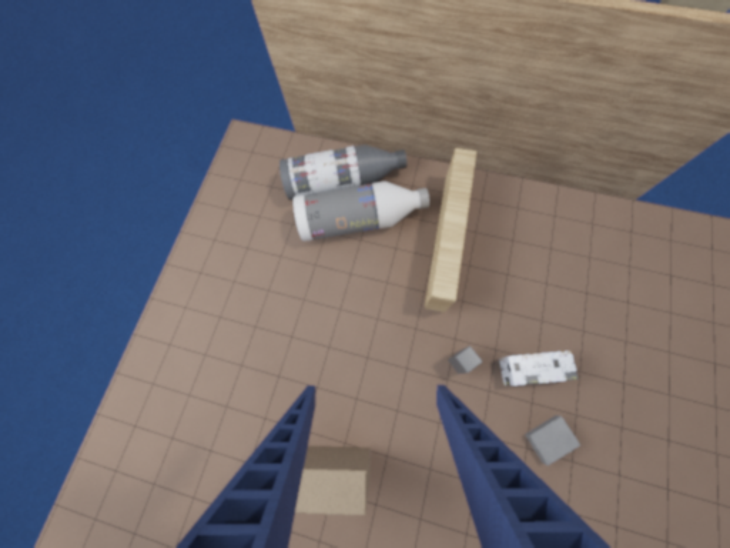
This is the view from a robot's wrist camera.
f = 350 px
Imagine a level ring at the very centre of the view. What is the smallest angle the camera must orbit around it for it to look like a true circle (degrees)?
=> 18°.
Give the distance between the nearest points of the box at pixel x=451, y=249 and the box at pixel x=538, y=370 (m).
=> 0.10 metres.
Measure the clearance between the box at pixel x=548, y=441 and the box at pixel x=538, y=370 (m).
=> 0.04 metres.
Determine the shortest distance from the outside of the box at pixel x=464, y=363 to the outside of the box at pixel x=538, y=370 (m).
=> 0.04 metres.
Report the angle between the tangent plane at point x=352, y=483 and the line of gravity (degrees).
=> 90°.
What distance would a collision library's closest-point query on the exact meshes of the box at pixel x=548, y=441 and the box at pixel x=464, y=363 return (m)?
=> 0.11 metres.
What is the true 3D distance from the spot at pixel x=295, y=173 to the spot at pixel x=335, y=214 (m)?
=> 0.10 metres.
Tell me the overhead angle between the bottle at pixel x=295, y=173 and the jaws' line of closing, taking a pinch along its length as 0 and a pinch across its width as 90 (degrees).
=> 10°.
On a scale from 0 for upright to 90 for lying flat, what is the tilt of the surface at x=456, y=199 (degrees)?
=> 89°.
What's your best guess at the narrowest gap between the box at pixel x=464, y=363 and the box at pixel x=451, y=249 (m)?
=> 0.06 metres.
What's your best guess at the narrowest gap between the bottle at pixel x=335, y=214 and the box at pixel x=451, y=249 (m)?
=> 0.02 metres.
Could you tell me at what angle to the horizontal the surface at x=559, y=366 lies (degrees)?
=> 0°.
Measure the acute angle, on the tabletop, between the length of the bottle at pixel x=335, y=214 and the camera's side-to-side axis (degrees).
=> 9°.
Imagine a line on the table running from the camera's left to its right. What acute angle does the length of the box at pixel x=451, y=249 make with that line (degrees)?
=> 78°.
